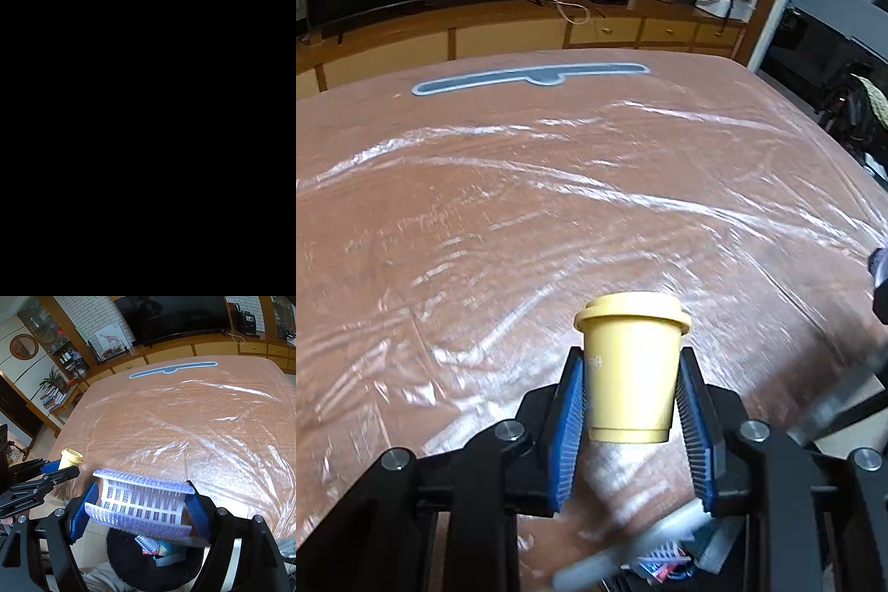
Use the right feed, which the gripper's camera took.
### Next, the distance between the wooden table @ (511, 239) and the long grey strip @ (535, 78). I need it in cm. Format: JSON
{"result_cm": 22.0}

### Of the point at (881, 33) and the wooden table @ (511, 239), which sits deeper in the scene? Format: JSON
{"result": "point at (881, 33)"}

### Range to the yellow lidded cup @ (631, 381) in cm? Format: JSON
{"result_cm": 9.8}

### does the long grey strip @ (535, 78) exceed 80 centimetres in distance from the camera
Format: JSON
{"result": false}

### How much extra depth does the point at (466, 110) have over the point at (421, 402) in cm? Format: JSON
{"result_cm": 12.9}

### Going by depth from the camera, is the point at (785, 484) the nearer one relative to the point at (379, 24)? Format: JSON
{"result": true}

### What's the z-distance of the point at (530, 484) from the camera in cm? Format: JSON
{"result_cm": 6.9}

